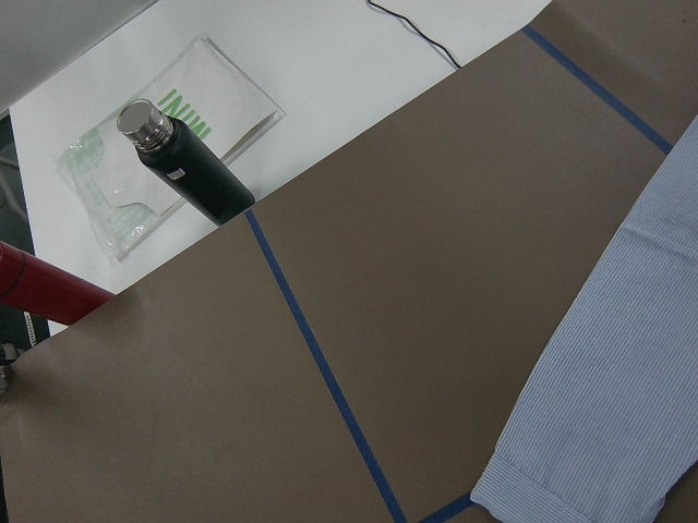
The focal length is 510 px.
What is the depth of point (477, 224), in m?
0.525
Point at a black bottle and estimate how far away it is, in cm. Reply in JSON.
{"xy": [170, 149], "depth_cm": 59.1}
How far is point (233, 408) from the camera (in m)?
0.531
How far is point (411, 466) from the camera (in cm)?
45.5
